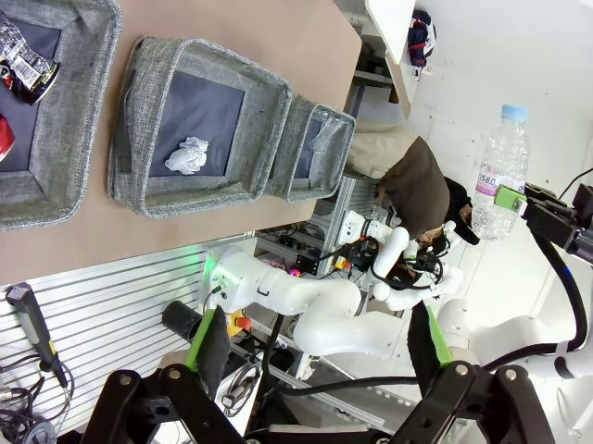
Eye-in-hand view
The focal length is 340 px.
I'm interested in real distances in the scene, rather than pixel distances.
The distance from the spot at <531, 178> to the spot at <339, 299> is 287.7 cm.
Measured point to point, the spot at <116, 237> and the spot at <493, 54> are 333.9 cm apart.
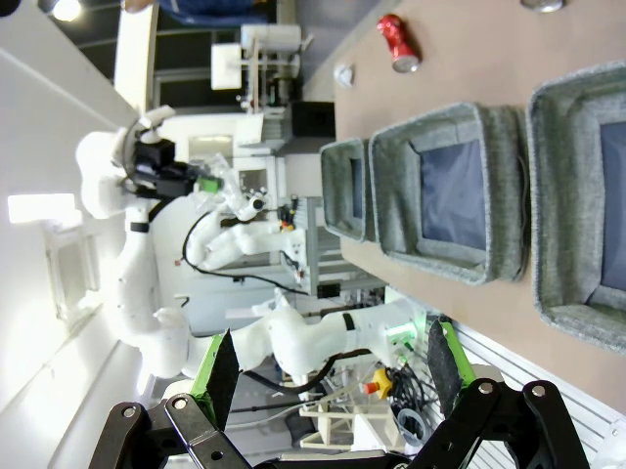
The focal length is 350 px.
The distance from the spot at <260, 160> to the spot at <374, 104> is 535.4 cm.
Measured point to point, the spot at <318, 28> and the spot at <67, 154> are 336.5 cm apart.
